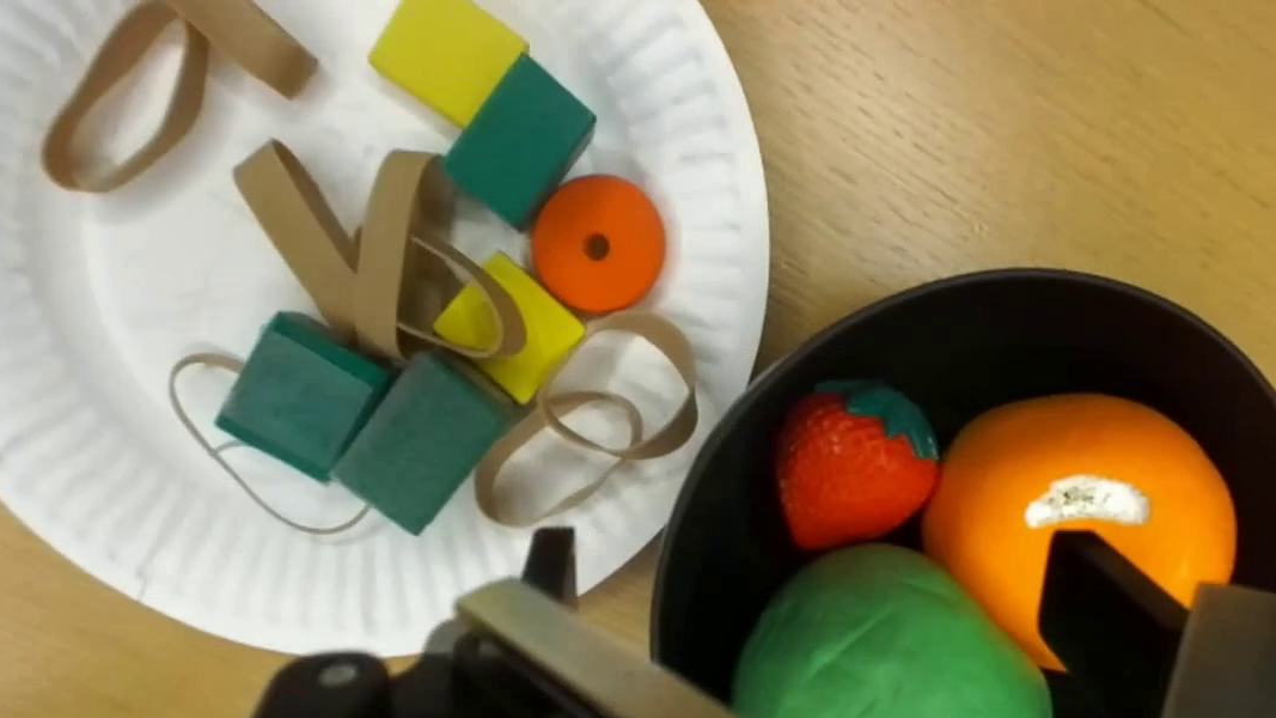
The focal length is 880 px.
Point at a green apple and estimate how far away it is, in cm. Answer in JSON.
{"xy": [891, 658], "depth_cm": 19.8}
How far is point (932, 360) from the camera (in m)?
0.244
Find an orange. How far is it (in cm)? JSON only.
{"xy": [1146, 467], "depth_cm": 20.8}
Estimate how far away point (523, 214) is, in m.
0.221
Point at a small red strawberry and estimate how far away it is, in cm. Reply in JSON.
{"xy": [852, 472], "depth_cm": 22.2}
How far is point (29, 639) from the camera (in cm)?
25.9
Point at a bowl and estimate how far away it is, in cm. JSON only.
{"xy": [1029, 300], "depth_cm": 21.0}
